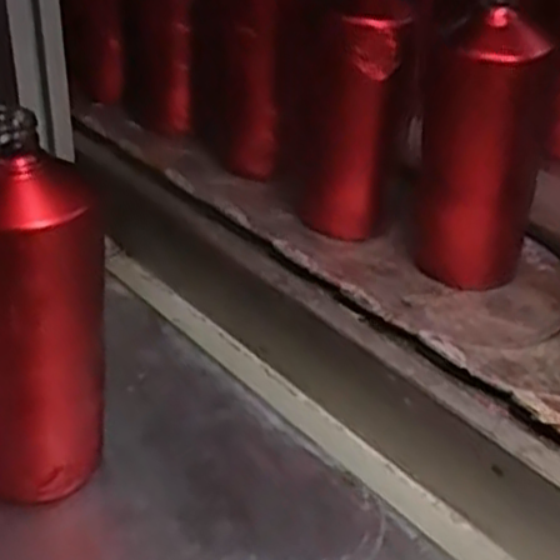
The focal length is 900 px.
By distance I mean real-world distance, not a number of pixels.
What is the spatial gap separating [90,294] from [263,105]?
440 millimetres

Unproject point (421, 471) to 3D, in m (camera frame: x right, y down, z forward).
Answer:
(0.091, 0.123, 0.585)

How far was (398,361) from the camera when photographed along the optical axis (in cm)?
58.1

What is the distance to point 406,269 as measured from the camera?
682 mm

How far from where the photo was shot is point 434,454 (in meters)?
0.571

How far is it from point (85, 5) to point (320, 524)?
0.779 m

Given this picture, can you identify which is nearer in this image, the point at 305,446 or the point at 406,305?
the point at 305,446

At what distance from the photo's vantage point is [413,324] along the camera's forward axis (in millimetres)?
637

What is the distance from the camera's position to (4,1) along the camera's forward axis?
2.534 feet

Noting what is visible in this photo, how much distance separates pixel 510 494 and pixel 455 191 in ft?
0.769

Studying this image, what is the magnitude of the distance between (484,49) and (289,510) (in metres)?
0.336

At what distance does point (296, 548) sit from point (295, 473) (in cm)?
6.1

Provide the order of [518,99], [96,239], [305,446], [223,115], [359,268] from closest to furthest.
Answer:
1. [96,239]
2. [305,446]
3. [518,99]
4. [359,268]
5. [223,115]

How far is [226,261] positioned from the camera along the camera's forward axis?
2.308 ft

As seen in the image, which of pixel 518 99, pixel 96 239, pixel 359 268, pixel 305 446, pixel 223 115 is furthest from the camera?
pixel 223 115

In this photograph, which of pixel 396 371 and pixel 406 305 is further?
pixel 406 305

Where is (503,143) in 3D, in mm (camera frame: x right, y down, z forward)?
(159, -97, 647)

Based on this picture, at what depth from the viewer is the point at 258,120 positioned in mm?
876

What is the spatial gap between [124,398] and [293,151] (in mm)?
344

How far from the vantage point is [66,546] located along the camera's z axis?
0.489 meters

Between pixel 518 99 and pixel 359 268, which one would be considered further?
pixel 359 268

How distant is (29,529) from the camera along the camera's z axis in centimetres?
49.8

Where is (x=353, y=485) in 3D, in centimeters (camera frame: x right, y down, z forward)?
(4.4, 12.3, 54.5)
